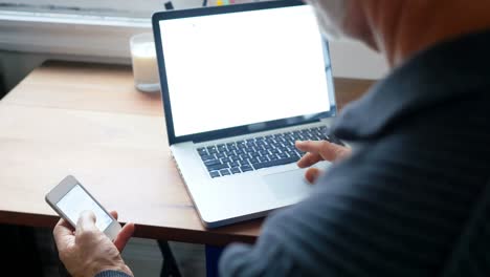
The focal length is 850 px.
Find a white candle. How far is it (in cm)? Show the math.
Position in the image: (145, 63)
Opposite edges: (141, 34), (149, 91)
Span in pixels = sqrt((149 - 141)^2 + (91 - 34)^2) = 58 px
Actual span: about 11.2 cm
Depth = focal length * actual span / span in pixels = 850 * 11.2 / 58 = 164.1 cm
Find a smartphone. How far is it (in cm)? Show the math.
Position in the image: (80, 203)
Opposite edges: (53, 188), (118, 231)
Span in pixels = sqrt((118 - 53)^2 + (231 - 188)^2) = 78 px
Actual span: about 11.7 cm
Depth = focal length * actual span / span in pixels = 850 * 11.7 / 78 = 127.5 cm
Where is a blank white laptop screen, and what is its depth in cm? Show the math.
Position in the image: (243, 68)
Opposite edges: (168, 77), (323, 58)
Span in pixels = sqrt((323 - 168)^2 + (77 - 58)^2) = 156 px
Actual span: about 27.0 cm
Depth = focal length * actual span / span in pixels = 850 * 27.0 / 156 = 147.1 cm
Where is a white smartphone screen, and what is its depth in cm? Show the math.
Position in the image: (82, 205)
Opposite edges: (63, 196), (110, 222)
Span in pixels = sqrt((110 - 63)^2 + (222 - 196)^2) = 54 px
Actual span: about 8.1 cm
Depth = focal length * actual span / span in pixels = 850 * 8.1 / 54 = 127.5 cm
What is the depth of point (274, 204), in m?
1.28
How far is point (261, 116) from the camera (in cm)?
148.2
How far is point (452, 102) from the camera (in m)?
0.87
